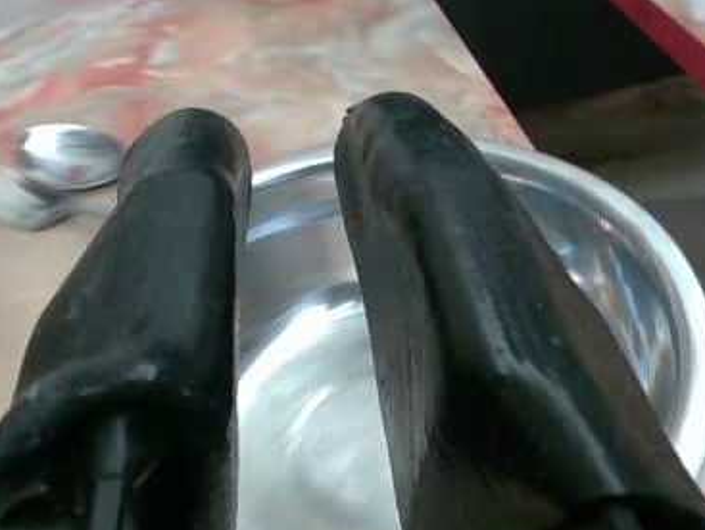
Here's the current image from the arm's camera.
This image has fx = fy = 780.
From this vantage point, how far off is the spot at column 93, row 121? The depth is 15.6 inches.
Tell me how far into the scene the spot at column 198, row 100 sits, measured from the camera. About 15.4 inches.
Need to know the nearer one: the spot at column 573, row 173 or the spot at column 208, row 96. It's the spot at column 573, row 173.
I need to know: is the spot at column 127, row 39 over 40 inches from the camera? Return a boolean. False
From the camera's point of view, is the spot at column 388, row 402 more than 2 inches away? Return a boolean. True
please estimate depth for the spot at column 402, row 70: 14.6 inches or so.
